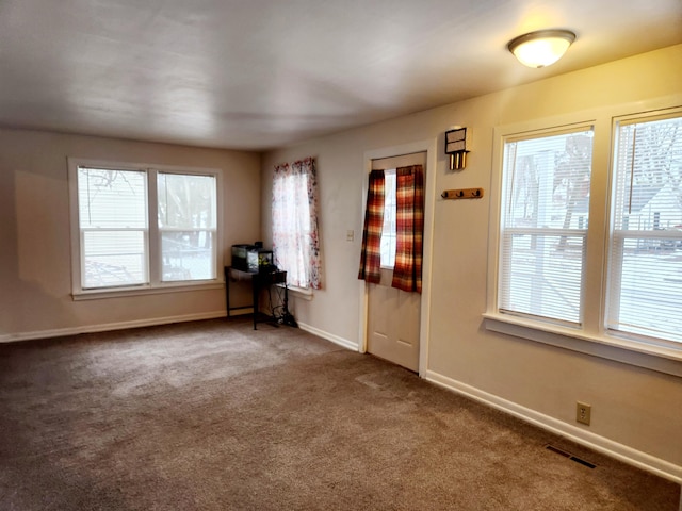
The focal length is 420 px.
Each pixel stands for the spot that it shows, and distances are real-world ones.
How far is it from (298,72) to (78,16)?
1248 millimetres

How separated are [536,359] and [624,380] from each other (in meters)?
0.54

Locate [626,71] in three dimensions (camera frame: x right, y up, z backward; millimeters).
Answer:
(1666, 1074, -2473)

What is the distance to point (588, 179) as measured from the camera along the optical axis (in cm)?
265

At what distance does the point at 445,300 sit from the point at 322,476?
179cm

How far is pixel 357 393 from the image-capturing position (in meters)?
3.44

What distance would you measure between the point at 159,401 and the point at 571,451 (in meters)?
2.89

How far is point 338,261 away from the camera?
15.7ft

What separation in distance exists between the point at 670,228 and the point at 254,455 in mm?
2708

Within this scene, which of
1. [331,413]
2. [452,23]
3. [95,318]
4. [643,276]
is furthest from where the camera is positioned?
[95,318]

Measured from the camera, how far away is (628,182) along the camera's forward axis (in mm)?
2492

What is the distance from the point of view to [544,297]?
2.92 metres

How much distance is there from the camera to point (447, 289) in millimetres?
3551

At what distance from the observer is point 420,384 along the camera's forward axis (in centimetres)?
363

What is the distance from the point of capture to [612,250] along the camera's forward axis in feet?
8.36

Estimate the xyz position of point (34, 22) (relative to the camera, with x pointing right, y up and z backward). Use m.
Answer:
(-1.51, 1.15, -2.09)

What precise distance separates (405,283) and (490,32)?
2227 millimetres

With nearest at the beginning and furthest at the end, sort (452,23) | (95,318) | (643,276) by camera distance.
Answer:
(452,23)
(643,276)
(95,318)

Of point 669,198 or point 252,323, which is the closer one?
point 669,198

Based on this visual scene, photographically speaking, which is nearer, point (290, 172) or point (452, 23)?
point (452, 23)

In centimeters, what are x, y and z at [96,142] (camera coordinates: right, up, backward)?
(-291, 135, -503)

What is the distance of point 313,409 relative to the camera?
314 cm

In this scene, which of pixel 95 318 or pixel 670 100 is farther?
pixel 95 318
